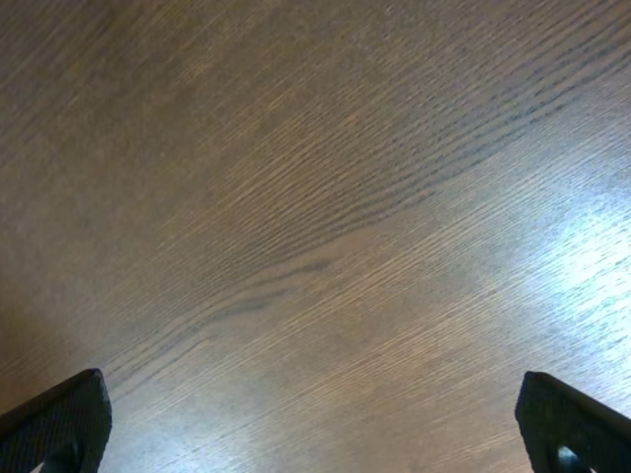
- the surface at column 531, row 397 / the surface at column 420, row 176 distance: 172 mm
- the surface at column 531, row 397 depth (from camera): 90 mm
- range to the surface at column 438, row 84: 229 mm
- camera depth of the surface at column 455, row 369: 292 mm
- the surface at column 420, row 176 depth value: 247 mm
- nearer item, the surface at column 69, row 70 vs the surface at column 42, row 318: the surface at column 69, row 70
